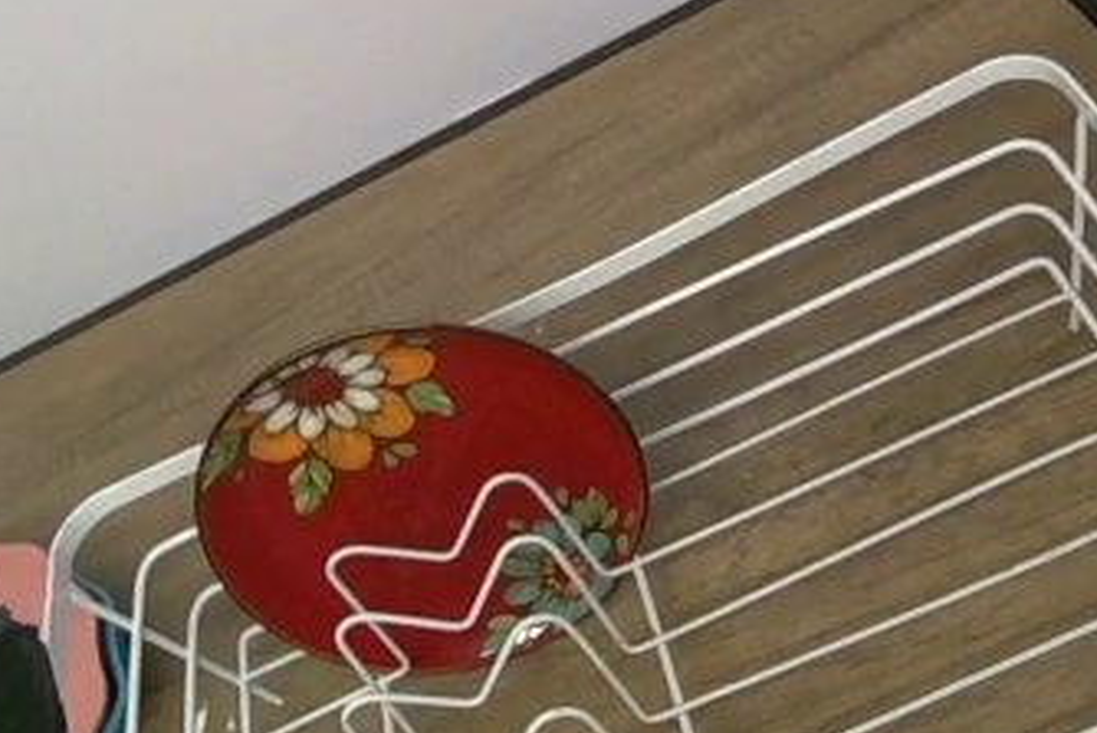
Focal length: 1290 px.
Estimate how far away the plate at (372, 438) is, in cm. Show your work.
True span ≈ 15.8 cm
Edges: (198, 497), (645, 497)
Span in pixels = 645 - 198 = 447 px
Distance = focal length * true span / span in pixels = 1290 * 15.8 / 447 = 45.6 cm
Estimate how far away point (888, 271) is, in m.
0.526
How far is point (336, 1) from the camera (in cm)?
70.6
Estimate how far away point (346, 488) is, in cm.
46.1
